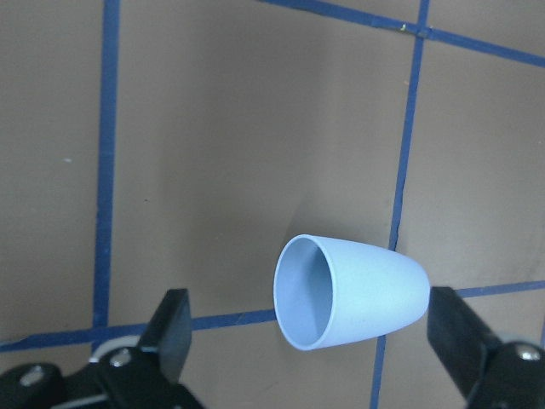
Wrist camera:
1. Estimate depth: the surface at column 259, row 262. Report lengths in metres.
It's roughly 0.311 metres from the lens.
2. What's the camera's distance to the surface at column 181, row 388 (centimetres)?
It's 8.2 centimetres away.
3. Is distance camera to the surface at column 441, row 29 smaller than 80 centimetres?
yes
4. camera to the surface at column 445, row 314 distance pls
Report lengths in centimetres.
It's 12.9 centimetres away.
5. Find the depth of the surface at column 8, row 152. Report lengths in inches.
The camera is 9.3 inches from the surface at column 8, row 152.
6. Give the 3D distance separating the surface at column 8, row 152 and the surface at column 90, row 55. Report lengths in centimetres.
Estimated: 7.6 centimetres.
